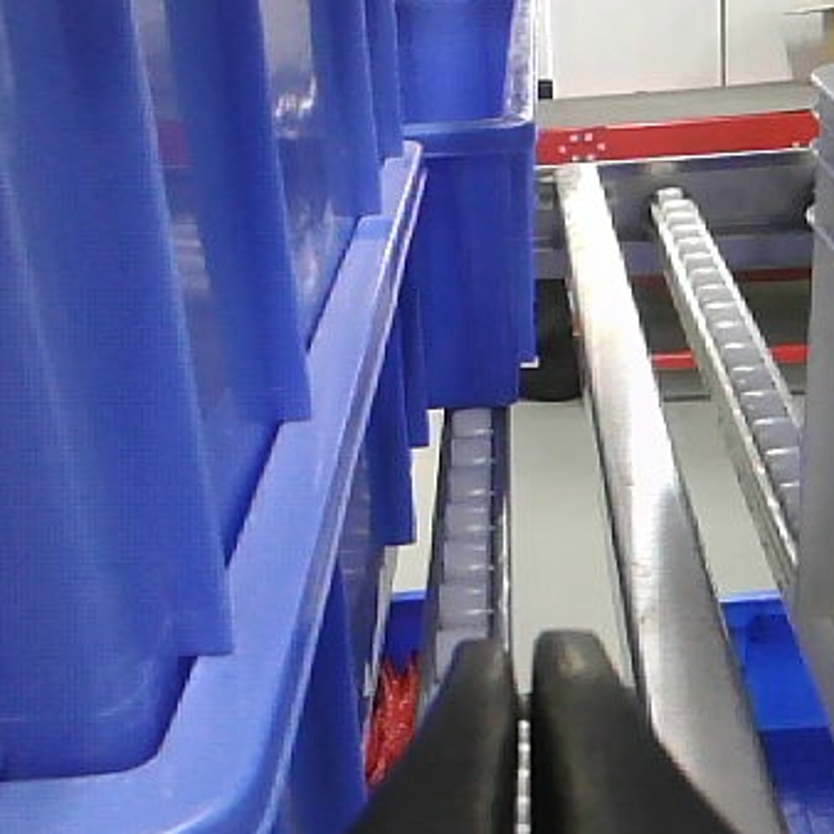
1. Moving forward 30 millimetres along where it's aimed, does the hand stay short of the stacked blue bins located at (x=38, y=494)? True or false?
true
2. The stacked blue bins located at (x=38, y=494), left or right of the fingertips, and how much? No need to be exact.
My estimate is 0.07 metres to the left.
